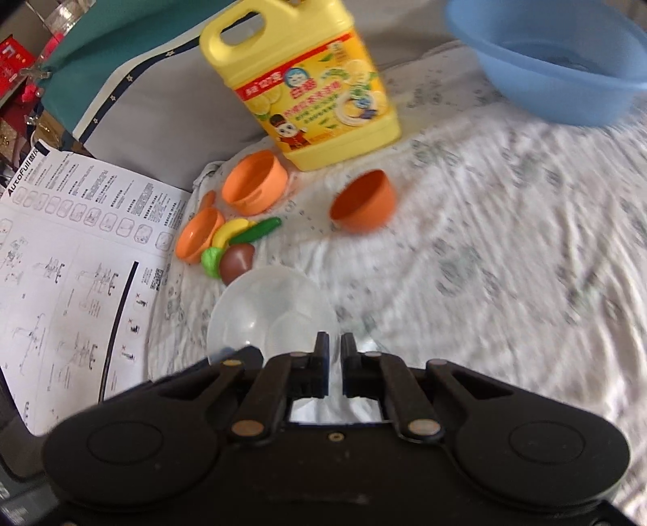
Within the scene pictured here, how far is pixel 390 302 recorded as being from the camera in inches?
9.74

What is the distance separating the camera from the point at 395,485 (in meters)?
0.041

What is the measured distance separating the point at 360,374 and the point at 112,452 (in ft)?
0.257

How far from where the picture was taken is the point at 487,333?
0.200 metres

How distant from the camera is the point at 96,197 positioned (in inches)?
18.61

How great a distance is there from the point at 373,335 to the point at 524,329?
0.397 ft

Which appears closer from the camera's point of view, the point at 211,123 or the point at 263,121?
the point at 263,121

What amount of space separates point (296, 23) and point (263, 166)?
0.224 meters

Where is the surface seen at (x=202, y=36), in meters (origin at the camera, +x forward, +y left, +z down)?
(0.220, 0.137, -0.240)

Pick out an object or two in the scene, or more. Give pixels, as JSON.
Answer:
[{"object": "clear bowl", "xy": [271, 312]}]

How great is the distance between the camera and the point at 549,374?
162 mm

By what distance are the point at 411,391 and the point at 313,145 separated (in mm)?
318

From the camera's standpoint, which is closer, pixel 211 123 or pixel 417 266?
pixel 417 266

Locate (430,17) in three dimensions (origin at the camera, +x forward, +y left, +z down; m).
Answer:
(0.299, -0.135, -0.354)

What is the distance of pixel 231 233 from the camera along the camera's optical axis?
0.370 metres

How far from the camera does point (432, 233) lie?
0.256m

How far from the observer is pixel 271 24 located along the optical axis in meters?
0.209

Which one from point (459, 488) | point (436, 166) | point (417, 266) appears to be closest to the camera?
point (459, 488)
